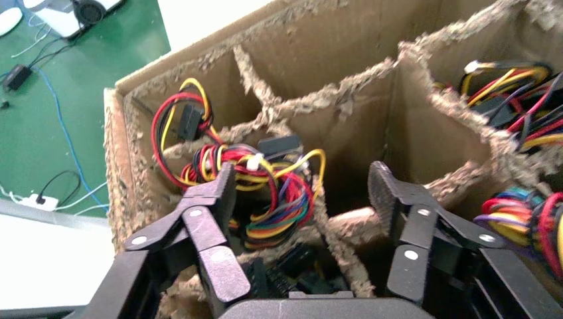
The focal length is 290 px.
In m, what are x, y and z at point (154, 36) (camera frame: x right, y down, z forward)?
(-0.792, -0.771, 1.763)

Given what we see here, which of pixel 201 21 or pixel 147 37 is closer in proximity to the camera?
pixel 201 21

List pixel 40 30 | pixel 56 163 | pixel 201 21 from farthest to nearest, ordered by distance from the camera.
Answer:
1. pixel 40 30
2. pixel 56 163
3. pixel 201 21

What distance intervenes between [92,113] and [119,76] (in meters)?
0.262

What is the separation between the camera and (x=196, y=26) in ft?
2.167

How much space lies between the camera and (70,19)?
187.6 centimetres

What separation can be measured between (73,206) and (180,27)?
1.166 m

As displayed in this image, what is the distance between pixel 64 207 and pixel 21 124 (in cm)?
78.4

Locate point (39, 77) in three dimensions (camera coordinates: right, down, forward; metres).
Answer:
(-1.615, -0.564, 1.897)

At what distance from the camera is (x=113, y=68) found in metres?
1.735

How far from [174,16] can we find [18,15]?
2583mm

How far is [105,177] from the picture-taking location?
1.409 m

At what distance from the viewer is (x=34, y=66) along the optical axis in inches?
77.35

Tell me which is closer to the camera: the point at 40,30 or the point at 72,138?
the point at 72,138

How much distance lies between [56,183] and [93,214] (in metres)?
0.360

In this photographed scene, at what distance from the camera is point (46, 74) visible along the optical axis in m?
1.894

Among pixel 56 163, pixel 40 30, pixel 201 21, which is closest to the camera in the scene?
pixel 201 21

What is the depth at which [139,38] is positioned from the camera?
179.3cm

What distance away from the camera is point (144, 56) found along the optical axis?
1.714 m

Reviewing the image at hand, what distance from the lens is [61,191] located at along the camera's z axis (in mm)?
1443

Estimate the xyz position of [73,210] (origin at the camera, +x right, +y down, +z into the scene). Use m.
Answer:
(-1.000, 0.227, 1.365)

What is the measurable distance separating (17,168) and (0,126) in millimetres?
423
